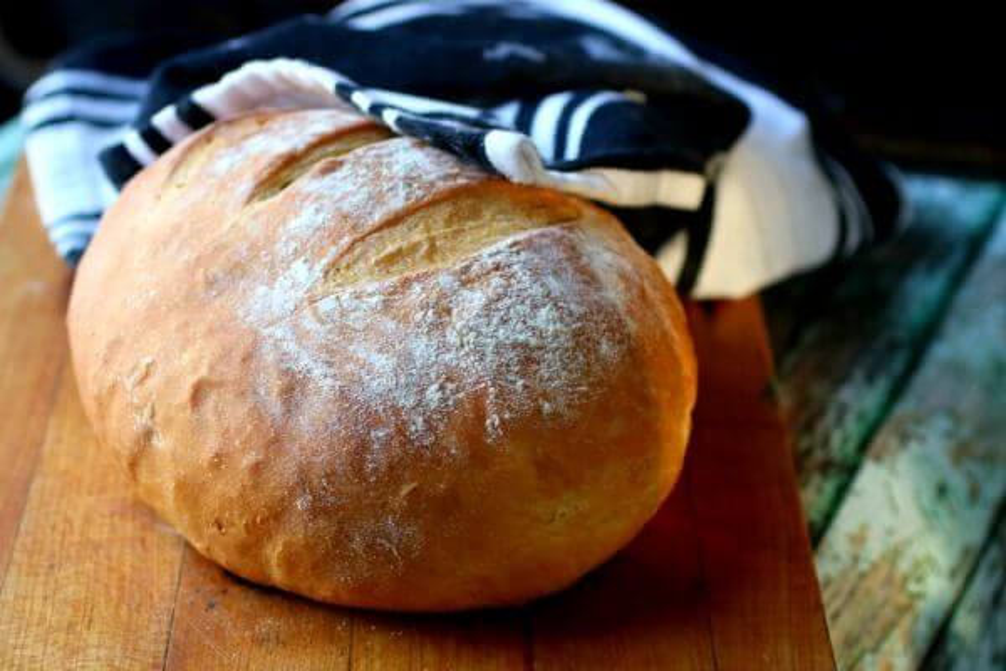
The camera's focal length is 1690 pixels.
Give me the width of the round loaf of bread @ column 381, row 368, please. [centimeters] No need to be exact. 23 cm.
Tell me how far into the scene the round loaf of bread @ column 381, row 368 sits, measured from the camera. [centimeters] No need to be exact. 60 cm.
